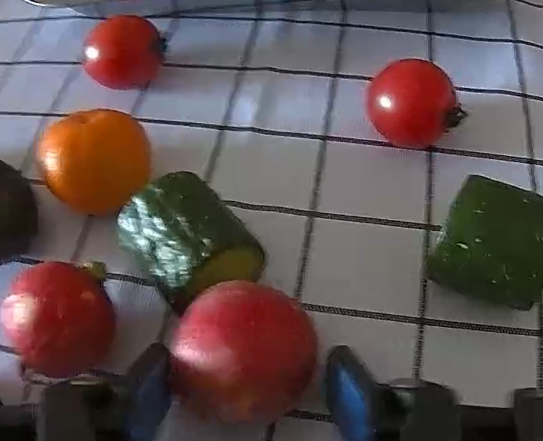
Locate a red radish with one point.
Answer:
[242,350]

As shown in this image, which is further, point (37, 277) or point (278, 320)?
point (37, 277)

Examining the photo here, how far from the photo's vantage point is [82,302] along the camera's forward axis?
16.0 centimetres

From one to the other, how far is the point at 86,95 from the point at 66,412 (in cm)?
19.8

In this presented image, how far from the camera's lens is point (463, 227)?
16.0 cm

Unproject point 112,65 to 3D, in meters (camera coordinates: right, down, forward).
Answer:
(-0.067, -0.065, 0.228)

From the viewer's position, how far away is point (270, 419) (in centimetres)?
13.2

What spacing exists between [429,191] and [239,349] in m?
0.110

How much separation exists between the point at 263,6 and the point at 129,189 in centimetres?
12.7

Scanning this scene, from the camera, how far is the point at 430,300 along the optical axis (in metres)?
0.182

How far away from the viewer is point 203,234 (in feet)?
0.540

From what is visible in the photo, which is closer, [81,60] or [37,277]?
[37,277]

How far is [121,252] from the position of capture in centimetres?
20.1

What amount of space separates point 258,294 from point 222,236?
3.6 centimetres

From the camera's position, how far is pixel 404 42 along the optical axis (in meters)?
0.249

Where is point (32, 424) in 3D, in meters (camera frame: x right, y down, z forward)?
(-0.038, 0.033, 0.081)

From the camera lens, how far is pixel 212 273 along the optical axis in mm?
164

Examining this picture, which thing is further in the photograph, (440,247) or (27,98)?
(27,98)
